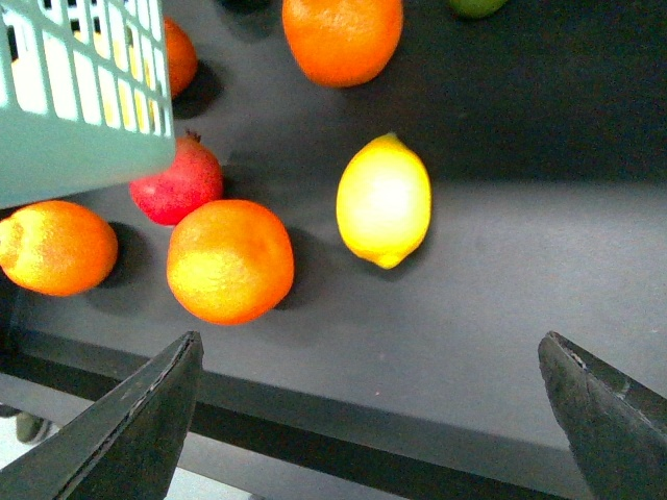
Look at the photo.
Q1. Tell me where the lemon is, measured from the fingertips: x, y, z in millimetres, camera axes x right, y down, z forward.
A1. 24, -57, 170

Q2. x, y, z in millimetres of the red pomegranate relative to the camera (x right, y down, z forward)?
A2. -125, -55, 330

